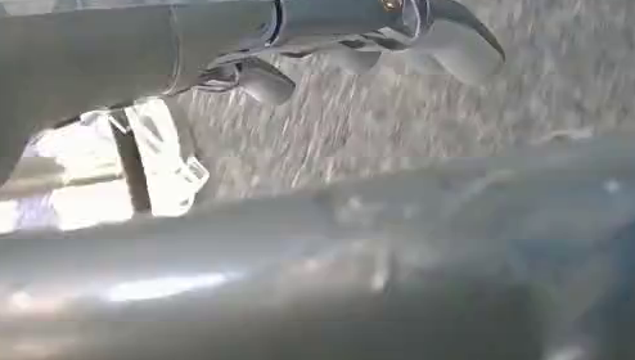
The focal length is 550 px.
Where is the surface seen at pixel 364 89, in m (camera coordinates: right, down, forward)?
(0.042, -0.079, 0.487)

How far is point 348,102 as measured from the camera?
49.7 cm

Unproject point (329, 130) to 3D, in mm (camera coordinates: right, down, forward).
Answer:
(12, -45, 510)

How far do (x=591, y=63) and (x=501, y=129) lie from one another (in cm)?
8.0

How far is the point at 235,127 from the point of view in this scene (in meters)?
0.566

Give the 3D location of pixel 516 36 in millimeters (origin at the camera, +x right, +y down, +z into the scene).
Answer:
(153, -110, 416)

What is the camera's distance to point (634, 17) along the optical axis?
37.2cm

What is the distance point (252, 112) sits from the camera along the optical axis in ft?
1.818

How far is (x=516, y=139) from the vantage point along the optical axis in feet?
1.386

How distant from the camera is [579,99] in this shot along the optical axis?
1.301 feet

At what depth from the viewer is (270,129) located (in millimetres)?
544

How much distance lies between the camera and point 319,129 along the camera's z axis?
0.516 m

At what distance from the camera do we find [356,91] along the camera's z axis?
0.491m
